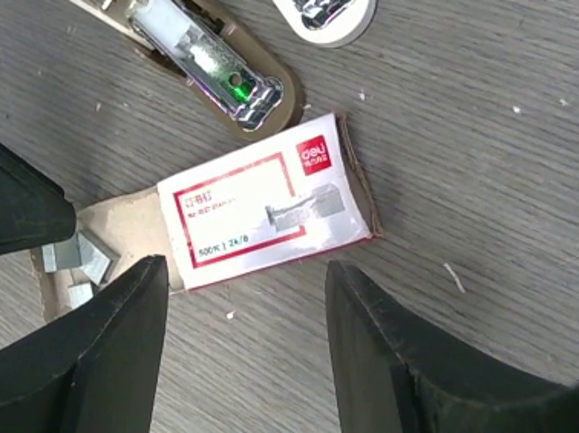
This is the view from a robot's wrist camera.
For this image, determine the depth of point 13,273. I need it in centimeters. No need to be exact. Around 25 cm.
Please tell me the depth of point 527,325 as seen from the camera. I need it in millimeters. Estimated at 172 mm.
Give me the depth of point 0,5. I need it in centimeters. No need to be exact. Approximately 25 cm.
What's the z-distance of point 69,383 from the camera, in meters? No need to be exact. Depth: 0.07 m.
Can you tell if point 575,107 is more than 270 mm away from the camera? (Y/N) N.
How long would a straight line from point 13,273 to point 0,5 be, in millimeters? My estimate is 114 mm.
